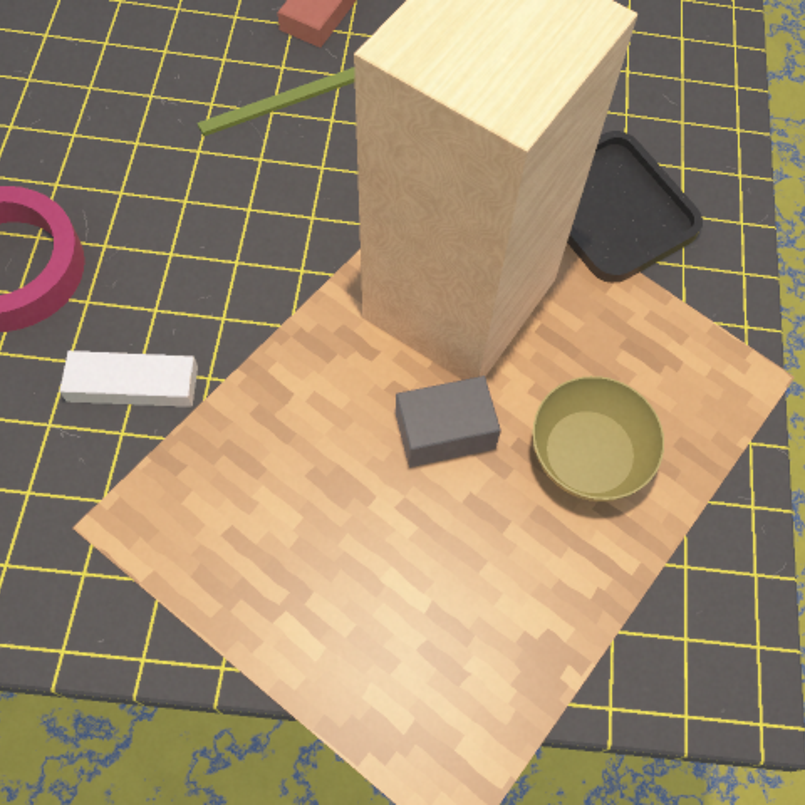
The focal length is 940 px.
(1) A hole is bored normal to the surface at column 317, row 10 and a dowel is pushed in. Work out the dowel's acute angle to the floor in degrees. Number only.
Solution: 89
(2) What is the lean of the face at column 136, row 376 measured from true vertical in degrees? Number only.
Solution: 90
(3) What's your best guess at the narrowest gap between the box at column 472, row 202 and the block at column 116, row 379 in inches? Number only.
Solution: 5
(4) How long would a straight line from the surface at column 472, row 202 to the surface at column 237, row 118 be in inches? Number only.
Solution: 13
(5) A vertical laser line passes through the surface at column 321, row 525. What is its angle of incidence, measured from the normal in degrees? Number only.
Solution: 0
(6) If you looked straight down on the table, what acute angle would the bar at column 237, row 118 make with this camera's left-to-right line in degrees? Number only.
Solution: 28
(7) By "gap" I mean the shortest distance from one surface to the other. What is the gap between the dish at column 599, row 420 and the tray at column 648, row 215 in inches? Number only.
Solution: 4
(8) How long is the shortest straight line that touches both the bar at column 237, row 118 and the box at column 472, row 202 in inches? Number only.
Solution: 6
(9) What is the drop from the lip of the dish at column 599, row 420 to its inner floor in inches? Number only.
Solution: 1
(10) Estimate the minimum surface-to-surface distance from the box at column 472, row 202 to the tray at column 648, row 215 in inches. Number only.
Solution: 1
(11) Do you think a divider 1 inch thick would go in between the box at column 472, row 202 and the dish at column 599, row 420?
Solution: yes
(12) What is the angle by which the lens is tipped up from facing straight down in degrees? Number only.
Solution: 25
